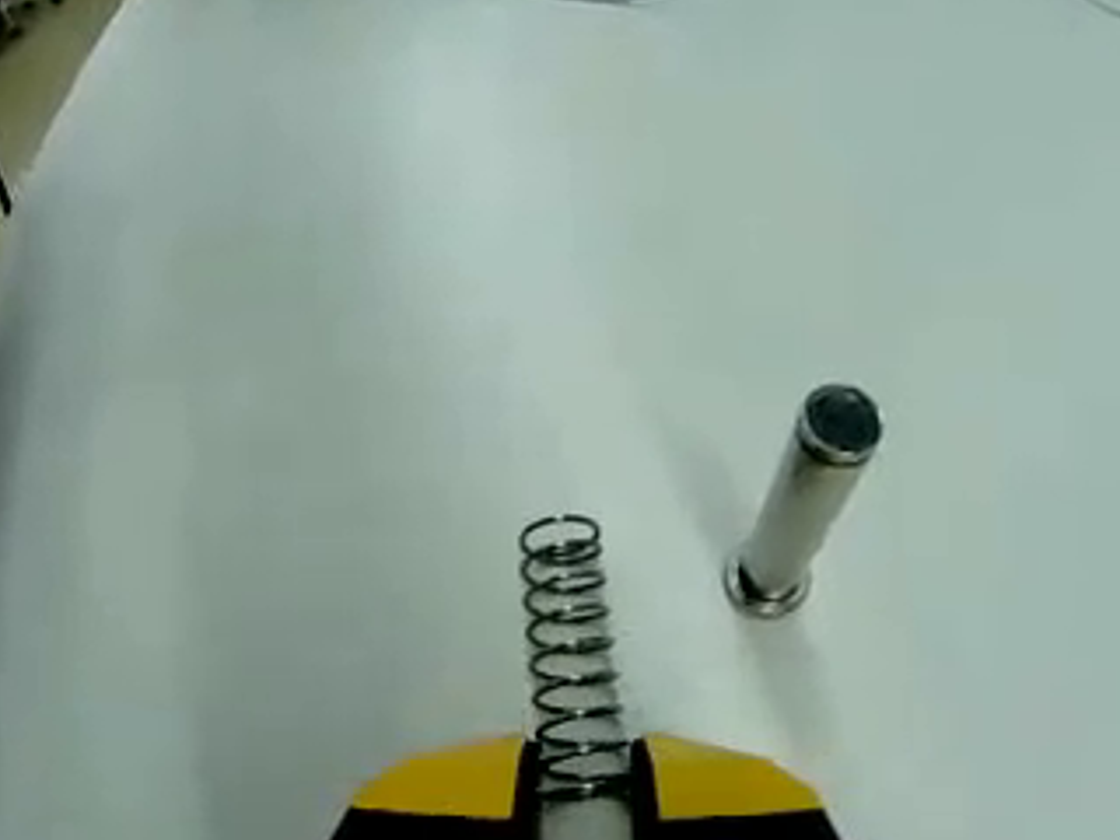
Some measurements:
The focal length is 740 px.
Operator: width check, the spring vs 30 millimeters: is it wider
Robot: Nope.
Operator: What distance separates the spring from the camera?
Robot: 128 millimeters.
